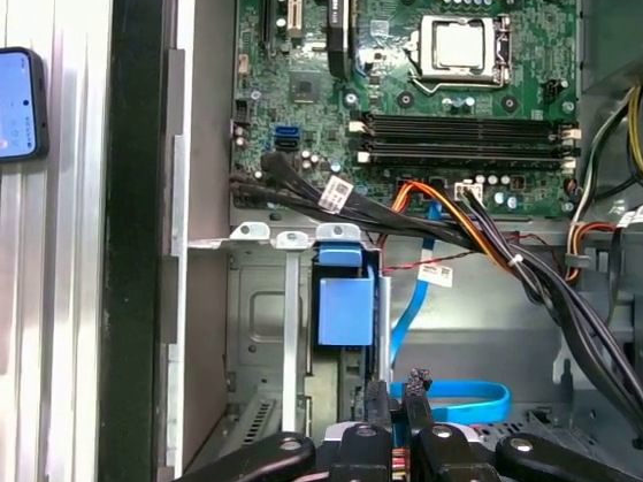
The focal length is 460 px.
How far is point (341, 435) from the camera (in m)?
0.118
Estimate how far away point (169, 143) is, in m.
0.164
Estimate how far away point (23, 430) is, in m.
0.323
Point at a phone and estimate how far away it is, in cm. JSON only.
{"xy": [17, 100], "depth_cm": 31.3}
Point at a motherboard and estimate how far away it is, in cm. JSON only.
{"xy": [438, 77], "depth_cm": 32.0}
